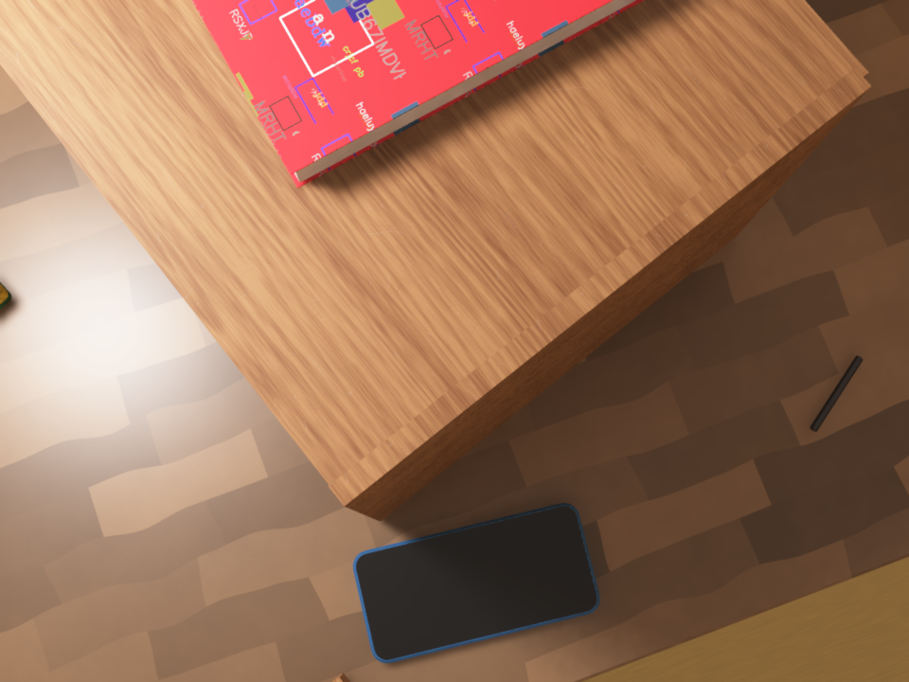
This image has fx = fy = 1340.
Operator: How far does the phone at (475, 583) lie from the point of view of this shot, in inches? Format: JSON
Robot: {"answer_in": 32.9}
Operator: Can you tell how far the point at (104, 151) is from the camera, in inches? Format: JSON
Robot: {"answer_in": 23.2}
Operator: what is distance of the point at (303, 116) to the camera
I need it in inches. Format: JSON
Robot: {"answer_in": 22.4}
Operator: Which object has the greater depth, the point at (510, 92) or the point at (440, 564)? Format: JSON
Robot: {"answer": "point at (440, 564)"}
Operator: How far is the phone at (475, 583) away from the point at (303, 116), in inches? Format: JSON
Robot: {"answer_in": 14.6}
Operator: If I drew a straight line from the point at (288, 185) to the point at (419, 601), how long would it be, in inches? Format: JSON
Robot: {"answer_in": 13.4}
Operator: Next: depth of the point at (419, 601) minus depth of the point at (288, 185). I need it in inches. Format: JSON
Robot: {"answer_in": 9.6}
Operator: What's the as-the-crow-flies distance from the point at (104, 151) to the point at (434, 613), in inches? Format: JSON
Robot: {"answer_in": 14.8}
